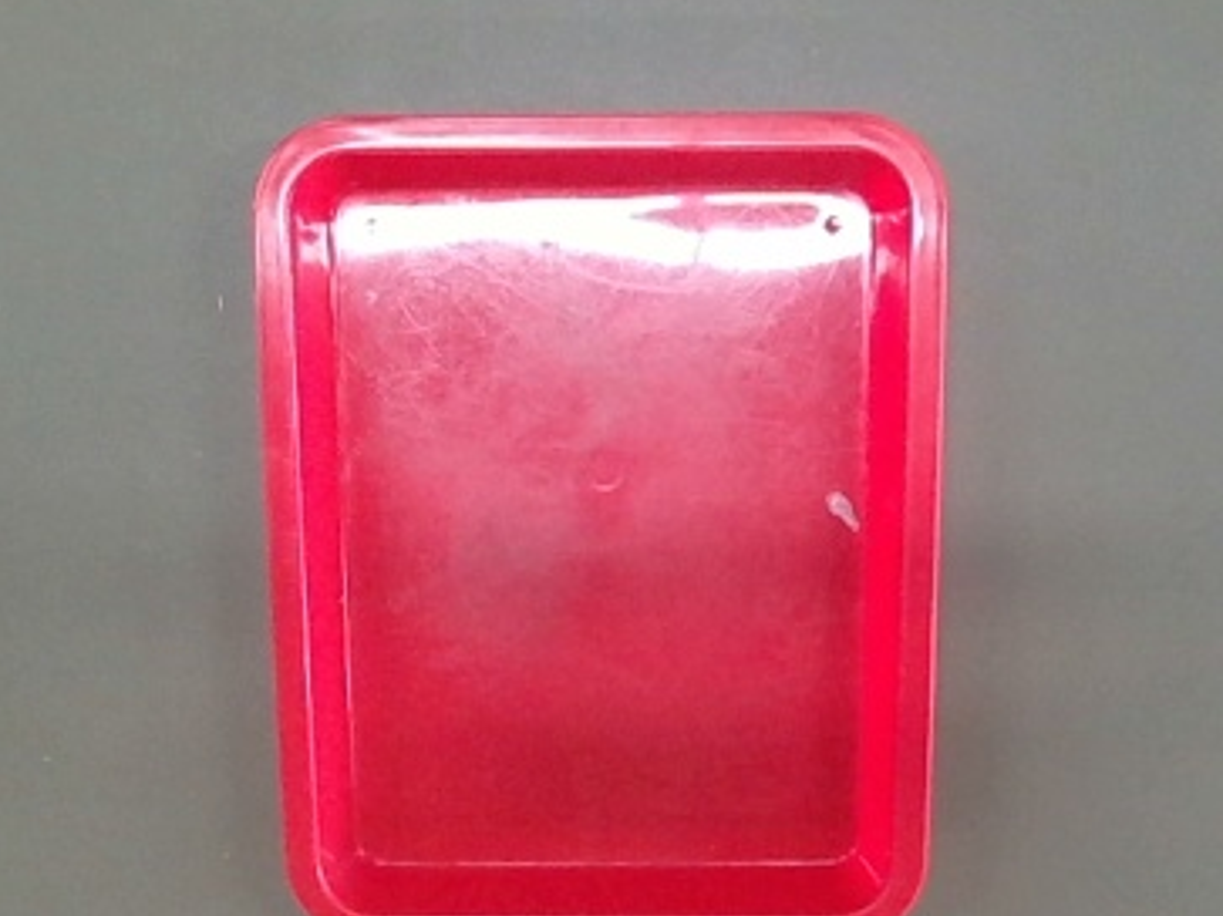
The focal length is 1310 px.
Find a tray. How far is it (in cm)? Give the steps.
Pixel: (604, 530)
Edges: (271, 530), (941, 530)
Size in pixels = 941 - 271 = 670 px
Real size ~ 26.8 cm
Depth = focal length * real size / size in pixels = 1310 * 26.8 / 670 = 52.4 cm
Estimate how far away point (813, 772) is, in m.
0.56
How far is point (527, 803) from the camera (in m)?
0.56
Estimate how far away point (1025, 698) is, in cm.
55.6
